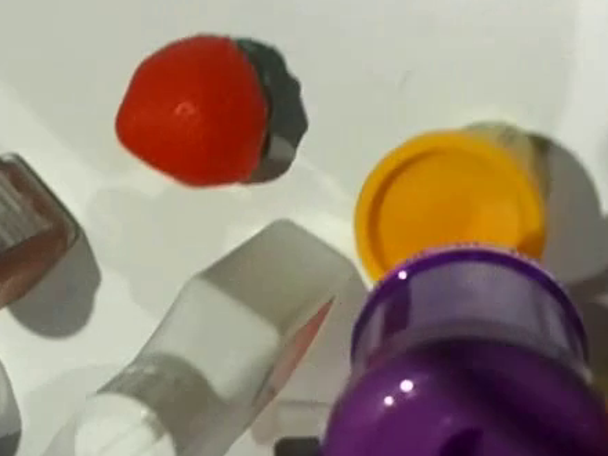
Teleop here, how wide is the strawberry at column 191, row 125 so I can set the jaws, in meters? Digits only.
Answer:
0.045
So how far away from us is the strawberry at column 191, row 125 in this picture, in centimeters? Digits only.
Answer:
29.9
